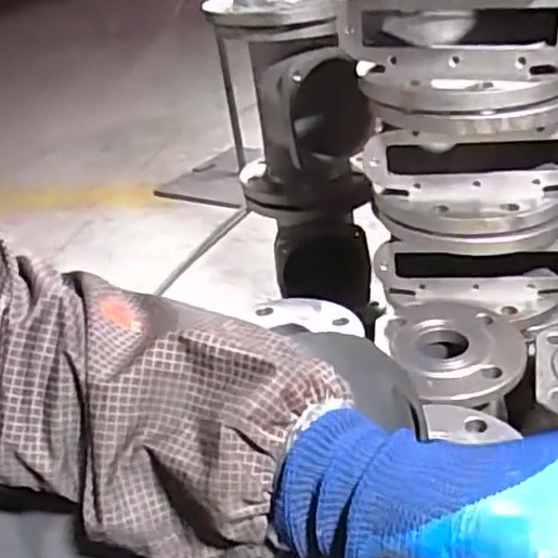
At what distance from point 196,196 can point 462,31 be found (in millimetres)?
1121

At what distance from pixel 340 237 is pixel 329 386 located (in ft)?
2.775

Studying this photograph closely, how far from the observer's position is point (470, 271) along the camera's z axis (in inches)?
29.80

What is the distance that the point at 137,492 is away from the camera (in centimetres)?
27.7

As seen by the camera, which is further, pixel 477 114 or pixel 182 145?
pixel 182 145

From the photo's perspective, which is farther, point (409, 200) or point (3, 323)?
point (409, 200)

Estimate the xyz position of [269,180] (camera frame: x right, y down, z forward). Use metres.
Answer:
(-0.012, -0.147, 1.105)

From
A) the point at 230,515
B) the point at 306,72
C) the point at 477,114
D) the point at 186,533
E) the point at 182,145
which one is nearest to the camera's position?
the point at 230,515

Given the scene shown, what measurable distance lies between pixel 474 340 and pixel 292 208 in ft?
1.541

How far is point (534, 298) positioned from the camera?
76.0 cm

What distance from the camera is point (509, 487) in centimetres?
21.9

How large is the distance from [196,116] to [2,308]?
1.973 m

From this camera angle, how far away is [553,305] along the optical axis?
2.486ft

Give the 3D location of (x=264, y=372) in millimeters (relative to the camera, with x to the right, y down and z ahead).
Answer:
(-5, 35, 261)

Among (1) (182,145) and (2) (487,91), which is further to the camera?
(1) (182,145)

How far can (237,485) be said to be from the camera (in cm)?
25.1

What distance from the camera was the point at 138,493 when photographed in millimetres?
277

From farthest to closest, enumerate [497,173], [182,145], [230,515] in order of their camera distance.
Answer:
1. [182,145]
2. [497,173]
3. [230,515]

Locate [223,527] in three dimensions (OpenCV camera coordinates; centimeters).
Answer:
(-2.1, 9.5, 26.0)

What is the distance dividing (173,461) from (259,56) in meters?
0.860

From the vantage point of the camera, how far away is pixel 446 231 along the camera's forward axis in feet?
2.246

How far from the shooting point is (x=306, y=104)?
3.598 feet

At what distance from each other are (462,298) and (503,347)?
0.134 metres
